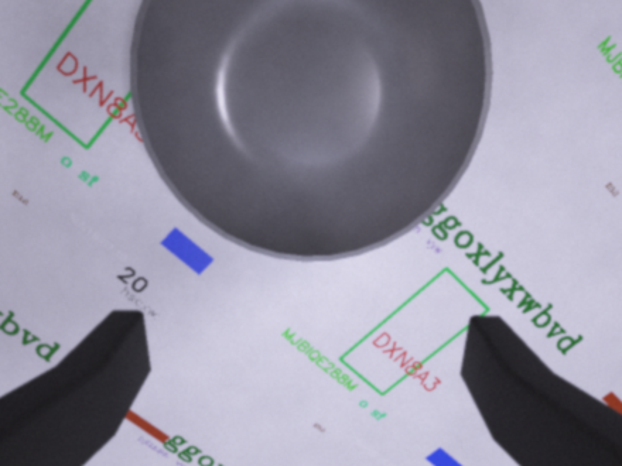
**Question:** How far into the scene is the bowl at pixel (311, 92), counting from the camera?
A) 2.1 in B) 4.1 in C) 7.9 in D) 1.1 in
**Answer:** C

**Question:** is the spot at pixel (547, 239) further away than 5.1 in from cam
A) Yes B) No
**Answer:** A

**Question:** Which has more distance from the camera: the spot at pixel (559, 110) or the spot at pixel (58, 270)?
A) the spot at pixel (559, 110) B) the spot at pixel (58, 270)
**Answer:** B

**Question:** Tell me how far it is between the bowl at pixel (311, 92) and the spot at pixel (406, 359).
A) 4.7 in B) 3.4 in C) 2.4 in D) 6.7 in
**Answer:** D

